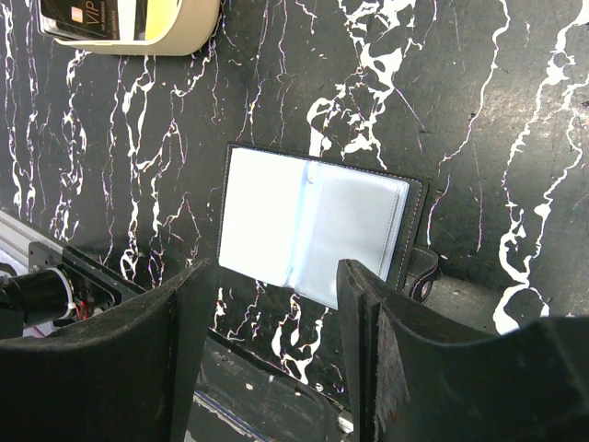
Q1. Using camera axes x right, y down, z forward, what displacement in centimeters would take the gripper's fingertips to the dark credit card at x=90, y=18?
A1. (-18.0, -20.6, 18.0)

